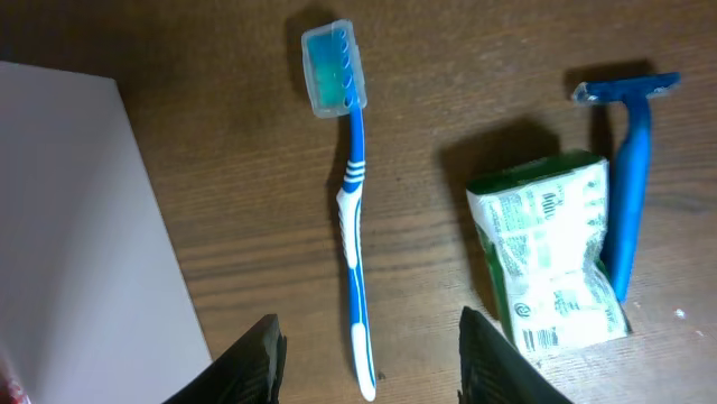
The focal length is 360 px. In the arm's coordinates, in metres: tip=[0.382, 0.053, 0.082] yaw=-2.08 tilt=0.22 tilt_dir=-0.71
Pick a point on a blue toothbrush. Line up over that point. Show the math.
Blue toothbrush: at (353, 213)
Where the gripper would land: (348, 238)
Gap right in the picture ≈ 0.003 m
Gap up in the picture ≈ 0.012 m
Picture right, in the arm's axes = (cos(yaw), sin(yaw)) = (cos(-2.08), sin(-2.08)) = (-0.487, -0.873)
Picture up, in the arm's axes = (-sin(yaw), cos(yaw)) = (0.873, -0.487)
Move = gap right × picture right + gap up × picture up = 0.003 × (-0.487, -0.873) + 0.012 × (0.873, -0.487) = (0.009, -0.008) m
Goal = tip + move = (0.382, 0.053) + (0.009, -0.008) = (0.391, 0.045) m
Distance to move = √(0.009² + (-0.008)²) = 0.012 m
Lined up before moving (within 0.02 m)? 0.012 < 0.02, so yes
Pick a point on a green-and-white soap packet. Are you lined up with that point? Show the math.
Green-and-white soap packet: at (549, 264)
Where the gripper would land: (348, 238)
Gap right in the picture ≈ 0.087 m
Gap up in the picture ≈ -0.006 m
Picture right, in the arm's axes = (cos(yaw), sin(yaw)) = (cos(-2.08), sin(-2.08)) = (-0.487, -0.873)
Picture up, in the arm's axes = (-sin(yaw), cos(yaw)) = (0.873, -0.487)
Move = gap right × picture right + gap up × picture up = 0.087 × (-0.487, -0.873) + (-0.006) × (0.873, -0.487) = (-0.048, -0.073) m
Goal = tip + move = (0.382, 0.053) + (-0.048, -0.073) = (0.334, -0.020) m
Distance to move = √((-0.048)² + (-0.073)²) = 0.087 m
Lined up (within 0.02 m)? 0.087 ≥ 0.02, so no
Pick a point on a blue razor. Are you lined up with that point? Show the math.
Blue razor: at (626, 191)
Where the gripper would land: (348, 238)
Gap right in the picture ≈ 0.129 m
Gap up in the picture ≈ 0.023 m
Picture right, in the arm's axes = (cos(yaw), sin(yaw)) = (cos(-2.08), sin(-2.08)) = (-0.487, -0.873)
Picture up, in the arm's axes = (-sin(yaw), cos(yaw)) = (0.873, -0.487)
Move = gap right × picture right + gap up × picture up = 0.129 × (-0.487, -0.873) + 0.023 × (0.873, -0.487) = (-0.043, -0.124) m
Goal = tip + move = (0.382, 0.053) + (-0.043, -0.124) = (0.339, -0.071) m
Distance to move = √((-0.043)² + (-0.124)²) = 0.131 m
Lined up (within 0.02 m)? 0.131 ≥ 0.02, so no
